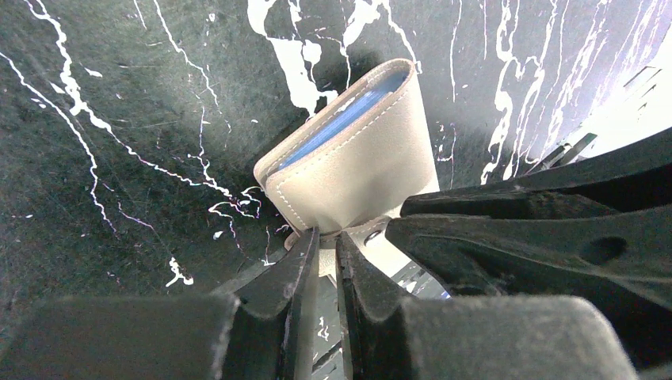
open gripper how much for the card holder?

7.1 cm

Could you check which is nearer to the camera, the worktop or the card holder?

the worktop

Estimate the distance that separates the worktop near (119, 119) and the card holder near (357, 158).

7.6 cm

